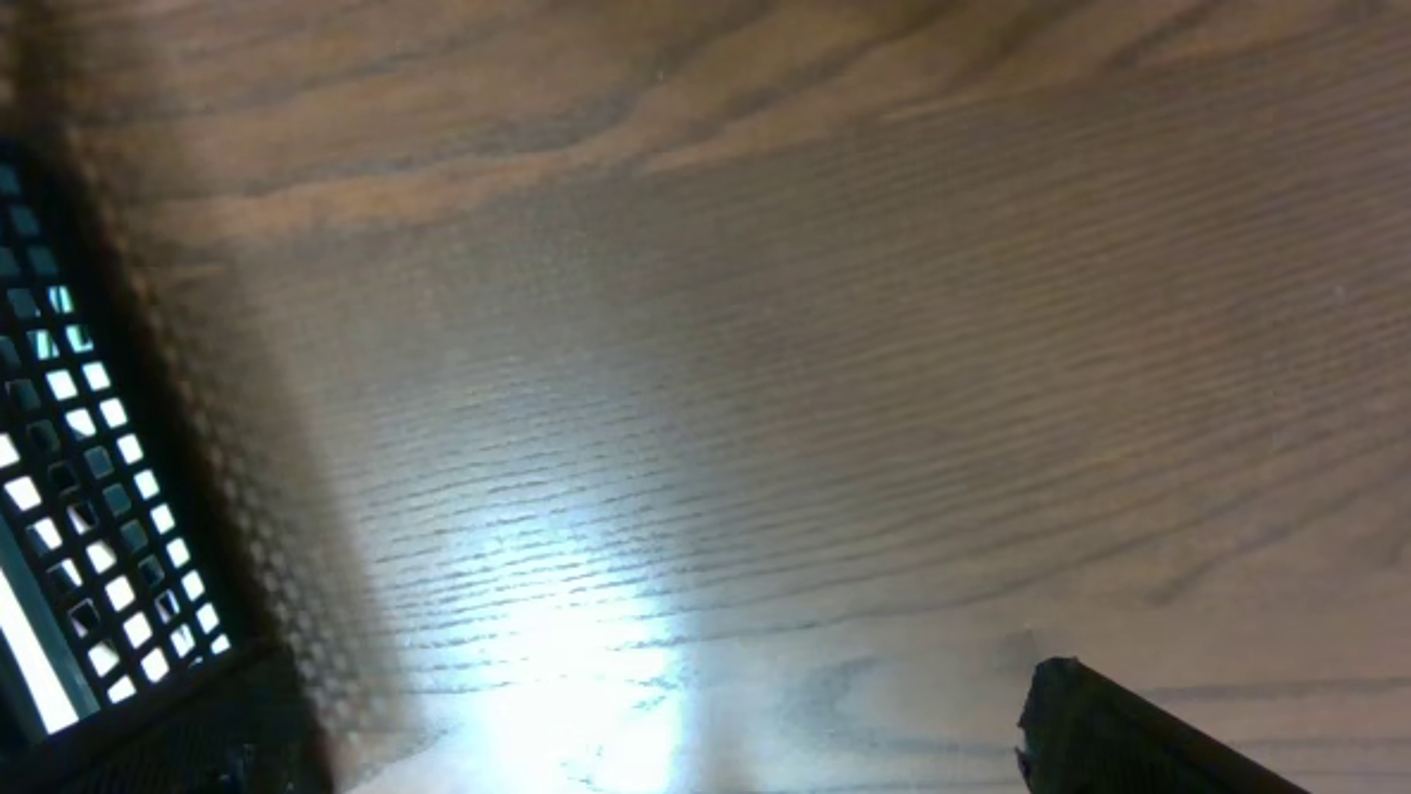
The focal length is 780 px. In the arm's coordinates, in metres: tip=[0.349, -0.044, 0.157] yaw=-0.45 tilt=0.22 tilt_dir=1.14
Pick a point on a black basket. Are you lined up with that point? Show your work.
Black basket: pixel (34, 397)
Spot straight below the gripper: (661, 423)
Offset right in the picture ≈ -0.173 m
Offset up in the picture ≈ 0.018 m
Picture right, in the arm's axes = (cos(yaw), sin(yaw)) = (cos(-0.45), sin(-0.45)) = (0.900, -0.435)
Picture up, in the arm's axes = (-sin(yaw), cos(yaw)) = (0.435, 0.900)
Move = offset right × picture right + offset up × picture up = -0.173 × (0.900, -0.435) + 0.018 × (0.435, 0.900) = (-0.148, 0.091) m
Goal = tip + move = (0.349, -0.044) + (-0.148, 0.091) = (0.201, 0.047) m
Length of the move = √((-0.148)² + 0.091²) = 0.174 m
Lined up (within 0.02 m)? 0.174 ≥ 0.02, so no
